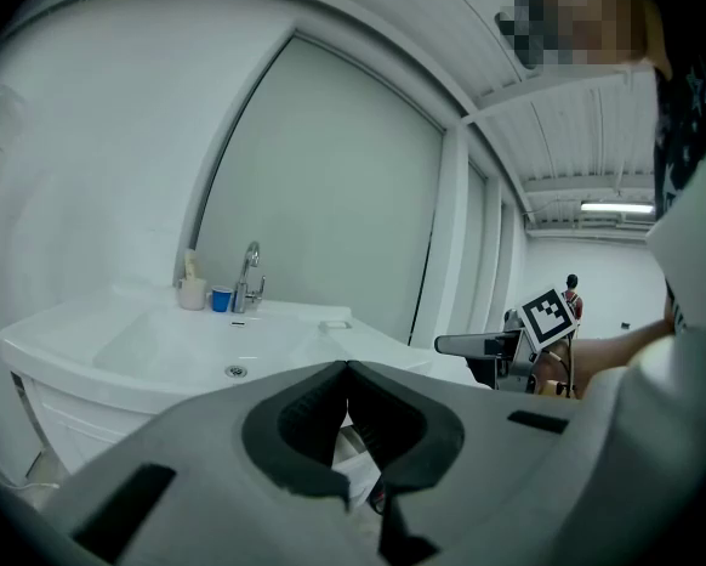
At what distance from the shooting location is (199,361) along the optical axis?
0.43m

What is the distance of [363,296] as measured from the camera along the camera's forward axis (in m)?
1.13

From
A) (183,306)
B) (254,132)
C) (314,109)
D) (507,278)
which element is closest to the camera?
(183,306)

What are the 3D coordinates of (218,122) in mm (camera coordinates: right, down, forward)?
(-522, -623, 458)

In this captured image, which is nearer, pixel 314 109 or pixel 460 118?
pixel 314 109

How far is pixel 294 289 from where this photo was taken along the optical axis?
88.7 centimetres

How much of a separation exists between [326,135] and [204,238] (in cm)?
84.3

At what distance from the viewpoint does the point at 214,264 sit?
2.190 ft

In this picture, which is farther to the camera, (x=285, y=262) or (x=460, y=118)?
(x=460, y=118)

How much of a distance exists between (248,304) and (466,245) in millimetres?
1989

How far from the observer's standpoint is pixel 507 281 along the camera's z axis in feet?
7.47

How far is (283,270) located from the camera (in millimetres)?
845

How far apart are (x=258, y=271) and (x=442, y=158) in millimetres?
1829

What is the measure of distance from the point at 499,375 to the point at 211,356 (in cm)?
70.1

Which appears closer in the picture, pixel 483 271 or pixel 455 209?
pixel 455 209

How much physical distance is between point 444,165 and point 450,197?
355 mm

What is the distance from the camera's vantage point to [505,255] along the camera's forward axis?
7.615 feet

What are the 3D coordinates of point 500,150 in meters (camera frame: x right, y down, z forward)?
(1.725, -1.499, 1.478)

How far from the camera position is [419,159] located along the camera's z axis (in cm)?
127.3

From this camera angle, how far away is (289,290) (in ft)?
2.87

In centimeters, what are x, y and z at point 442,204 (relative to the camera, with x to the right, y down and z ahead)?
(77.8, -67.0, 142.1)

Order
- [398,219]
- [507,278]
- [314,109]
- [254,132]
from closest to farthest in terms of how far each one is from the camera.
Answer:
[254,132] < [314,109] < [398,219] < [507,278]

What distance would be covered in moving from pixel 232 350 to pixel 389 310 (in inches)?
39.46
